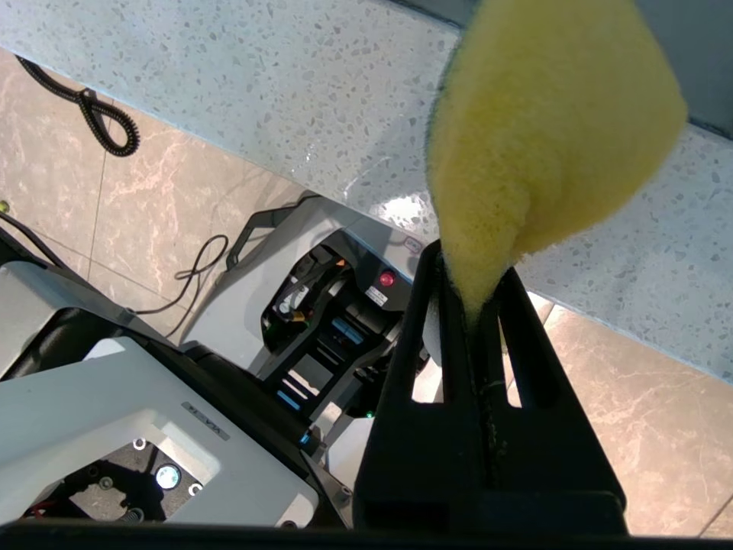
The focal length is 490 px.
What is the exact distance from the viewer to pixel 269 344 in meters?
1.08

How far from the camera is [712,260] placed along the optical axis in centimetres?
21.2

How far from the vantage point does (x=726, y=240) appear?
208mm

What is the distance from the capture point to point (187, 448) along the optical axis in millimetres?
335

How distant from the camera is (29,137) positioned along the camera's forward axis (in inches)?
57.89

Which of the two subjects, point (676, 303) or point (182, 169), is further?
point (182, 169)

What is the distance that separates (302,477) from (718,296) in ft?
1.01

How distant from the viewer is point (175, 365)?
0.40 m

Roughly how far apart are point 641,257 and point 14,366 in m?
0.41

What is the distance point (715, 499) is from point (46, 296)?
137.1cm

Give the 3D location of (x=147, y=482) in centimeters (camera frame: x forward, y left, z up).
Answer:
(38.8, 16.3, -15.6)

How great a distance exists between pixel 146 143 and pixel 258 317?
0.61 metres

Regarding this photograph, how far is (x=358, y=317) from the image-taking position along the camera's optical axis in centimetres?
101.3

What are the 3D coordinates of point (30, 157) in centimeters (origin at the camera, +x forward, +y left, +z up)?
(149.4, 94.6, 33.2)

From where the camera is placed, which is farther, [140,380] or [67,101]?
[67,101]

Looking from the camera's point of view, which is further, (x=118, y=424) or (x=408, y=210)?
(x=118, y=424)

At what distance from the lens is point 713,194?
20.5 centimetres
